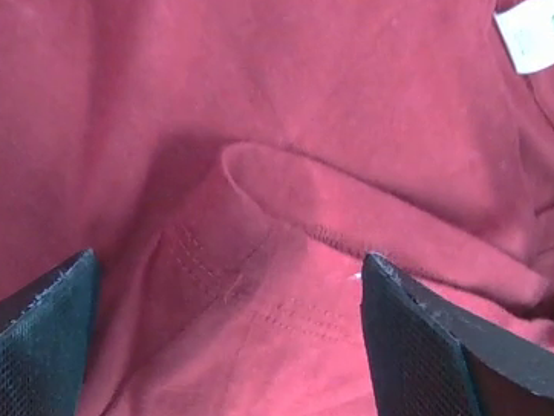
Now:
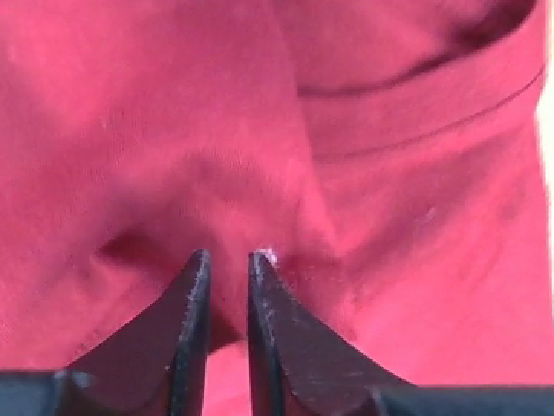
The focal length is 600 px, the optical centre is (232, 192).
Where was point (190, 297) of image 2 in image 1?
on the gripper
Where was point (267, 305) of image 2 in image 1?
on the gripper
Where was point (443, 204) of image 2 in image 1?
out of view
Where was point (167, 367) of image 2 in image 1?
on the gripper
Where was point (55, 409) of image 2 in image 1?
on the gripper
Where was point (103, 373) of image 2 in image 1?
on the gripper
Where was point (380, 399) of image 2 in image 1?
on the gripper
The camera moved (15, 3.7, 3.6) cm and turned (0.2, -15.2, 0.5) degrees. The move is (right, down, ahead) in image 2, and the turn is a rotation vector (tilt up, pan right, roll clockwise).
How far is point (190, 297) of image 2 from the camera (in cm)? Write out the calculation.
Match in image 1: it moves with the camera, so can't triangulate
Depth ≈ 11.2 cm
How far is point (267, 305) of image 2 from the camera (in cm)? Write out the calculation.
Match in image 1: it moves with the camera, so can't triangulate
Depth ≈ 10.9 cm
